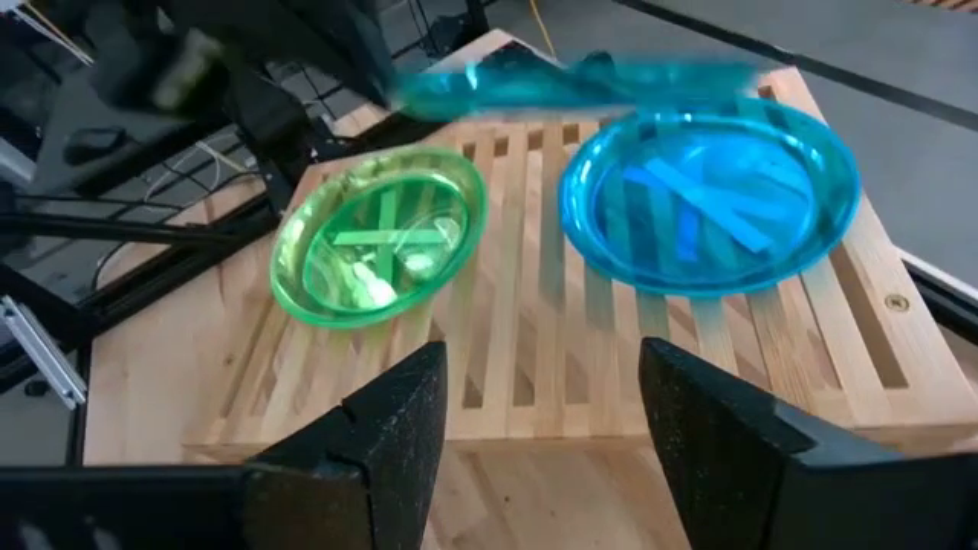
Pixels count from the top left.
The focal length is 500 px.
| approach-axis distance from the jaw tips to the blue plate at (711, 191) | 0.198 m |
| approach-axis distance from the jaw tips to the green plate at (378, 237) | 0.245 m |
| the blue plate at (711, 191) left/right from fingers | right: 0.115 m |
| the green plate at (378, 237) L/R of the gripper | left |
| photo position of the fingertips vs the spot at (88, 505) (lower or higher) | higher |
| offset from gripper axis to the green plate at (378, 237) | left: 0.098 m, down: 0.043 m |
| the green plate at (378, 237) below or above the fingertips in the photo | above |
